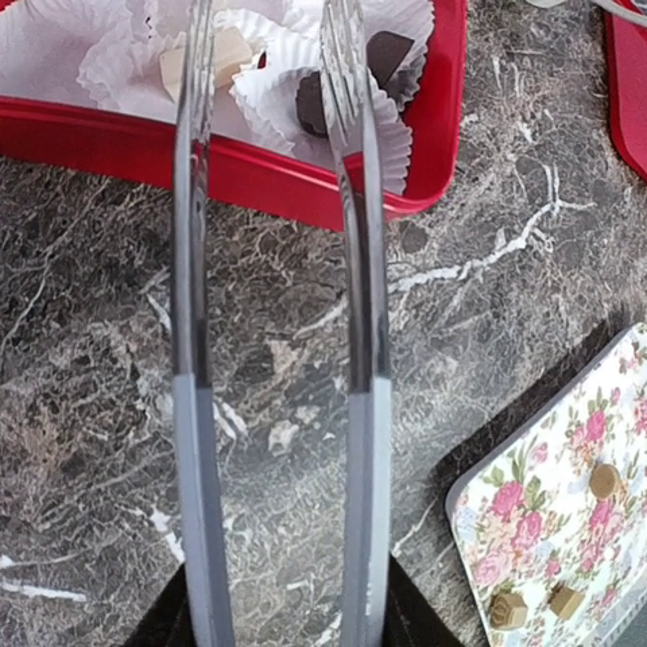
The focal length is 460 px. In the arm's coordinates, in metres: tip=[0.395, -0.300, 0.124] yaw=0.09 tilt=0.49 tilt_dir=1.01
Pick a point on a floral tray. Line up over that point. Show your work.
Floral tray: at (534, 531)
Spot straight below the gripper: (211, 446)
Error right in the image ≈ 0.205 m
Error up in the image ≈ -0.091 m
Image right, in the arm's axes = (cos(yaw), sin(yaw)) = (cos(0.09), sin(0.09)) = (0.996, 0.090)
Image up, in the arm's axes = (-sin(yaw), cos(yaw)) = (-0.090, 0.996)
Move = error right * image right + error up * image up = 0.205 * (0.996, 0.090) + (-0.091) * (-0.090, 0.996) = (0.212, -0.072) m
Target = tip + move = (0.395, -0.300) + (0.212, -0.072) = (0.607, -0.372) m
Distance to move = sqrt(0.212^2 + (-0.072)^2) = 0.224 m
Lined up before moving (within 0.02 m)? 0.224 >= 0.02, so no
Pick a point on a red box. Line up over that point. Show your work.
Red box: at (103, 142)
Spot straight below the gripper: (211, 446)
Error right in the image ≈ -0.040 m
Error up in the image ≈ 0.113 m
Image right, in the arm's axes = (cos(yaw), sin(yaw)) = (cos(0.09), sin(0.09)) = (0.996, 0.090)
Image up, in the arm's axes = (-sin(yaw), cos(yaw)) = (-0.090, 0.996)
Move = error right * image right + error up * image up = -0.040 * (0.996, 0.090) + 0.113 * (-0.090, 0.996) = (-0.050, 0.109) m
Target = tip + move = (0.395, -0.300) + (-0.050, 0.109) = (0.345, -0.191) m
Distance to move = sqrt((-0.050)^2 + 0.109^2) = 0.120 m
Lined up before moving (within 0.02 m)? 0.120 >= 0.02, so no
